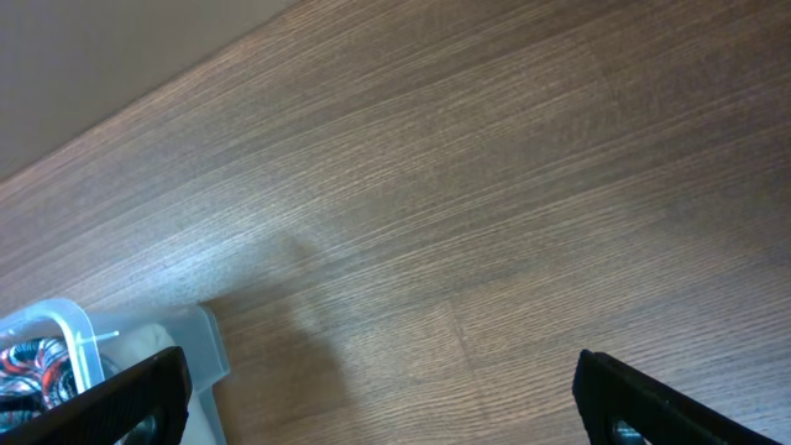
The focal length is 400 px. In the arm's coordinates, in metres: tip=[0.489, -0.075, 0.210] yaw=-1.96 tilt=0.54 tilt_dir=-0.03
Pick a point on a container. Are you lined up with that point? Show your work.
Container: at (121, 338)
Where the gripper would land: (452, 287)
Error right in the picture: about -0.203 m
Error up in the picture: about -0.029 m
Picture right, in the arm's axes = (cos(yaw), sin(yaw)) = (cos(-1.96), sin(-1.96)) = (-0.379, -0.925)
Picture up, in the arm's axes = (-sin(yaw), cos(yaw)) = (0.925, -0.379)
Move = error right * picture right + error up * picture up = -0.203 * (-0.379, -0.925) + (-0.029) * (0.925, -0.379) = (0.050, 0.199) m
Target = tip + move = (0.489, -0.075) + (0.050, 0.199) = (0.539, 0.124) m
Distance to move = sqrt(0.050^2 + 0.199^2) = 0.205 m
Lined up (within 0.02 m)? 0.205 >= 0.02, so no
